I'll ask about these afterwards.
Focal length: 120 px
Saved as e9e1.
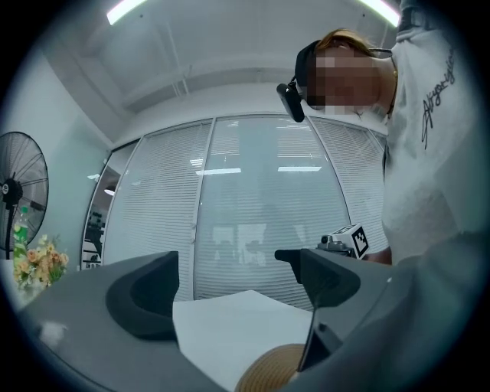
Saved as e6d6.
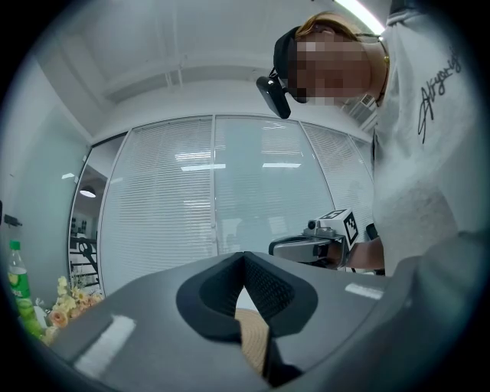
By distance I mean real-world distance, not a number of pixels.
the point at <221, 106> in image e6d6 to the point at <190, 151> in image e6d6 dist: 781 millimetres
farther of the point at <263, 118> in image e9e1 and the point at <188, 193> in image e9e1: the point at <263, 118> in image e9e1
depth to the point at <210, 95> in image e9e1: 1465 millimetres
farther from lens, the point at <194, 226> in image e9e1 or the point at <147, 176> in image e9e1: the point at <147, 176> in image e9e1
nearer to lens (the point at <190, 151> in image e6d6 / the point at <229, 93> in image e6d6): the point at <190, 151> in image e6d6
